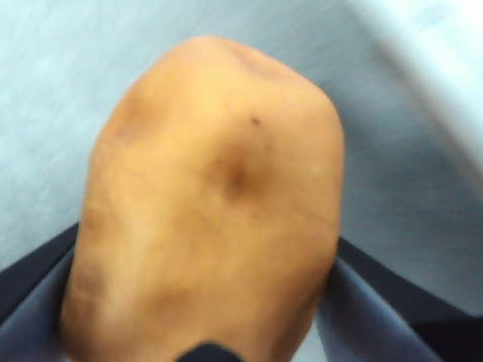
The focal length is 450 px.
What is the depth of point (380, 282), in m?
0.094
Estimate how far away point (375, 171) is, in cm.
18.9
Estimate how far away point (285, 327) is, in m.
0.087
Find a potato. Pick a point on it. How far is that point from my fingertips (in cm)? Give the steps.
Where the fingertips would meet: at (202, 227), depth ≈ 13.4 cm
Potato: at (207, 241), depth ≈ 7.9 cm
Ahead = object depth − fingertip depth = 7.9 − 13.4 = -5.5 cm
Right of the fingertips ≈ 0.1 cm
Down from the fingertips ≈ -0.8 cm
Distance = √(ahead² + right² + down²) = √((-5.5)² + 0.1² + (-0.8)²) = 5.6 cm
